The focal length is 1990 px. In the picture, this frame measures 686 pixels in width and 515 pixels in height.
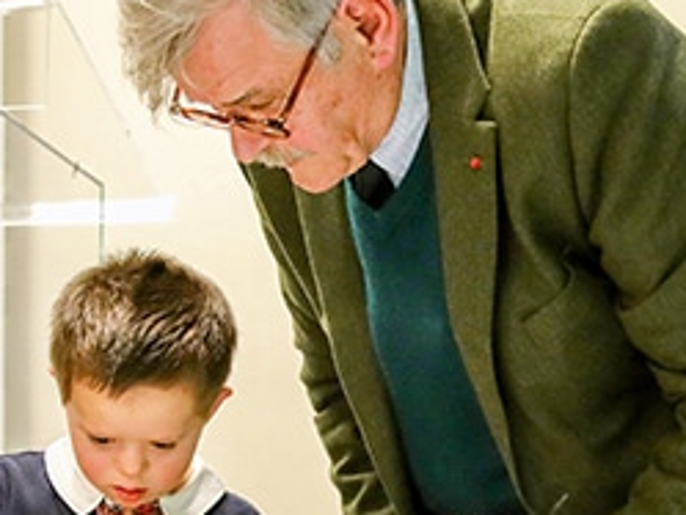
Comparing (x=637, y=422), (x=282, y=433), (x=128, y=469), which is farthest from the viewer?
(x=282, y=433)

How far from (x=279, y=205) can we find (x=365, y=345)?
17cm

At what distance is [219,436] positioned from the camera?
3.47 metres

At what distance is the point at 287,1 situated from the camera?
1.41m

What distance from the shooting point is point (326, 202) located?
155 centimetres

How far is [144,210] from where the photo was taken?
11.0ft

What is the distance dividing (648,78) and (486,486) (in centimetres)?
38

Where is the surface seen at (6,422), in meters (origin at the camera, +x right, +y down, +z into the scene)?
(-0.49, 0.24, 2.95)

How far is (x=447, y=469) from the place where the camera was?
63.0 inches

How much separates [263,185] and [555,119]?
321 millimetres

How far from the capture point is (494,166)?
1.43m

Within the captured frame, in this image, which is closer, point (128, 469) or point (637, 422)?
point (637, 422)

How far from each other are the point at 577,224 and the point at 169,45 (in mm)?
323

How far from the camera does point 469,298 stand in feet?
4.74

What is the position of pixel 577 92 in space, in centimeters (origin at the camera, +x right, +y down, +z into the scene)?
(17, -12, 141)

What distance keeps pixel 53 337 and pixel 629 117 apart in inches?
43.0

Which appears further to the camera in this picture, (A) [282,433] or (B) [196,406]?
(A) [282,433]

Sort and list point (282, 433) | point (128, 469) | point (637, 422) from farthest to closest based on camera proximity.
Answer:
1. point (282, 433)
2. point (128, 469)
3. point (637, 422)

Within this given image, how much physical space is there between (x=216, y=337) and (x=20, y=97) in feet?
1.94

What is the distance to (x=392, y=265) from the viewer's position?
1.53 meters

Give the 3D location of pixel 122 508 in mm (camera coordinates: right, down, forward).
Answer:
(-261, 297, 2374)

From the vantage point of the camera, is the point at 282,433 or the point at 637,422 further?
the point at 282,433

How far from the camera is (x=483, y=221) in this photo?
4.70 ft
